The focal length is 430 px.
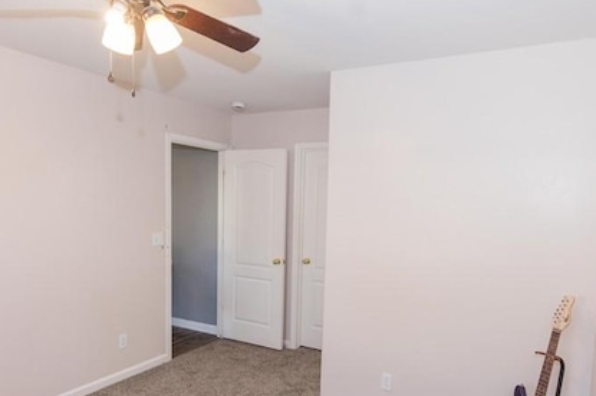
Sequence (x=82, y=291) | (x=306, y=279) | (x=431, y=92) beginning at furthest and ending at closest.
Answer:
(x=306, y=279), (x=82, y=291), (x=431, y=92)

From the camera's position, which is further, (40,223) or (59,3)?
(40,223)

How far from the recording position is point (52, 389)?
2.96 meters

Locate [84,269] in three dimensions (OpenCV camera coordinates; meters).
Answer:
(-1.56, 0.53, 3.18)

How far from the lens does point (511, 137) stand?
235 centimetres

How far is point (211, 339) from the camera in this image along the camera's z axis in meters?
4.53

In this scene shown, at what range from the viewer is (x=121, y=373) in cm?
343

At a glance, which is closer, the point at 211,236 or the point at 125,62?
the point at 125,62

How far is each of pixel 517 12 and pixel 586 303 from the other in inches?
59.1

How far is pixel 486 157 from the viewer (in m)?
2.42

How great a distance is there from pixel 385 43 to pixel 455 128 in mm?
634

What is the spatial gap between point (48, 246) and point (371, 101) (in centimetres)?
237

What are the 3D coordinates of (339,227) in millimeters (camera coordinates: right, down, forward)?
(289, 209, 2878)

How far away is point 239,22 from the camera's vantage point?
221 cm

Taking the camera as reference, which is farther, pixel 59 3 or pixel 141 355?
pixel 141 355

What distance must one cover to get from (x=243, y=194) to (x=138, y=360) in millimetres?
1816

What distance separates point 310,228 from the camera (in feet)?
13.5

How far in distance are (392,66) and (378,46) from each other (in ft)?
1.03

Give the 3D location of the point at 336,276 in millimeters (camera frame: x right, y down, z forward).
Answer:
(272, 547, 2882)

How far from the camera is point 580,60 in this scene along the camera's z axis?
219cm

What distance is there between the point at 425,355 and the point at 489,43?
72.7 inches

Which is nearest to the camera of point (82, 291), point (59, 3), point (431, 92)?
point (59, 3)

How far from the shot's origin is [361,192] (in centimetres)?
280
